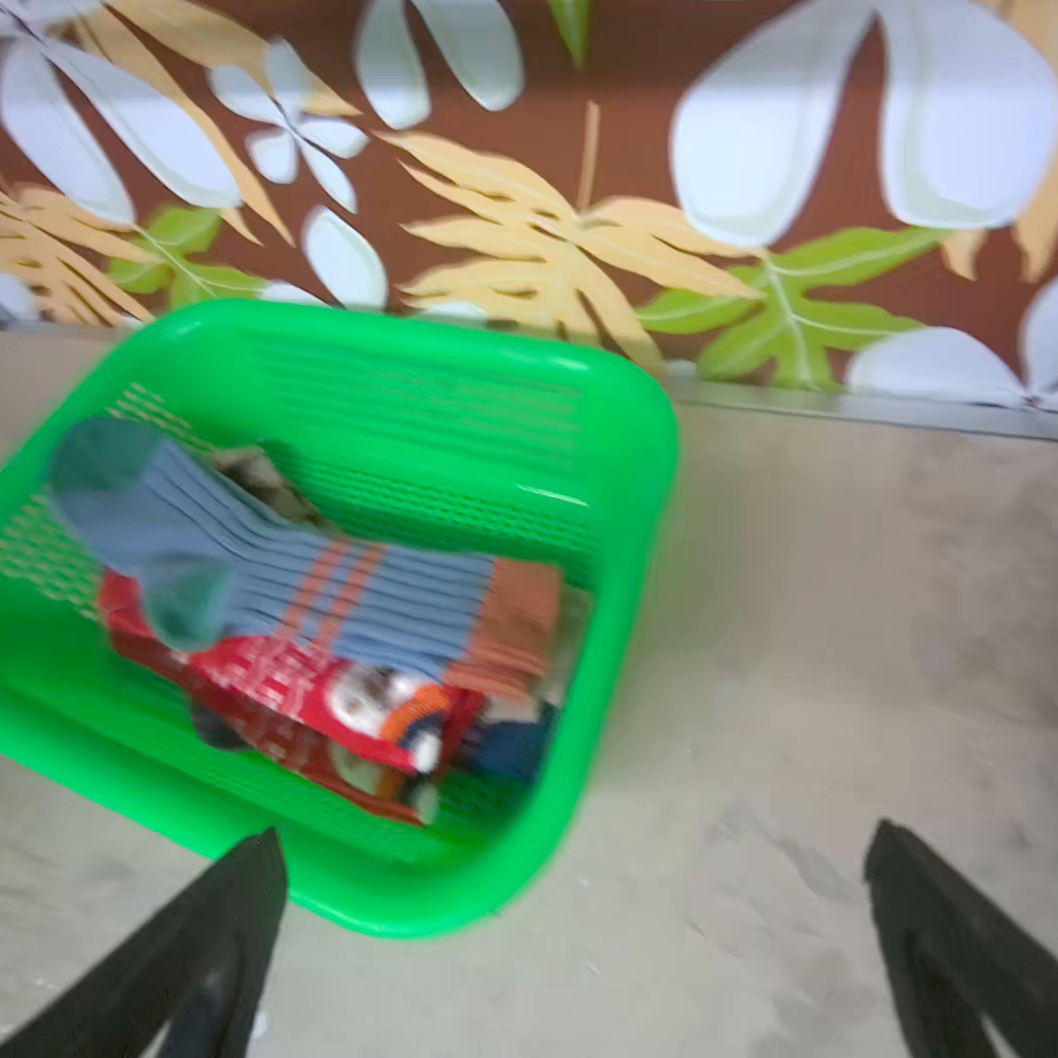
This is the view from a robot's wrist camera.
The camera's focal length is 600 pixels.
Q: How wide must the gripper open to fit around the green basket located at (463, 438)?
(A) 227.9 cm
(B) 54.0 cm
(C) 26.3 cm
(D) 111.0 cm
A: C
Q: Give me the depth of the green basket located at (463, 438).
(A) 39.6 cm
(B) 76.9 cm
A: A
